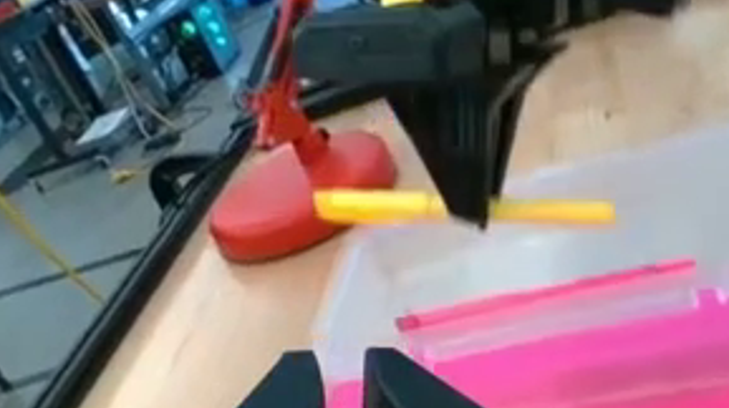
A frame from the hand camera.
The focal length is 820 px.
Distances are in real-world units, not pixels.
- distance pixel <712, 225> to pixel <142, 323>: 374 millimetres.
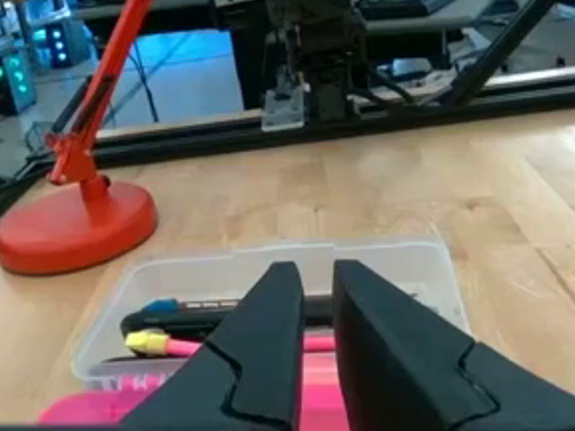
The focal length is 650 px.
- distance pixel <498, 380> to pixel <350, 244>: 403 millimetres.
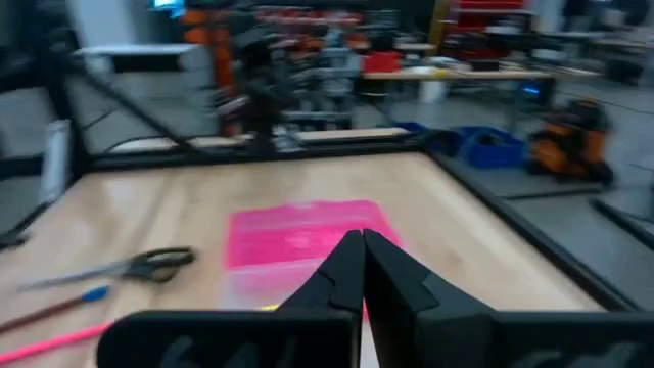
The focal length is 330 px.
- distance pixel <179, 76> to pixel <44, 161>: 2976 millimetres.
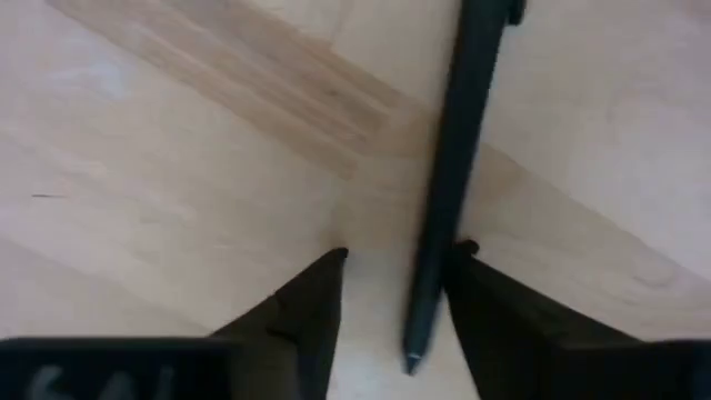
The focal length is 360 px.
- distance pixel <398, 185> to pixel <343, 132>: 22 millimetres.
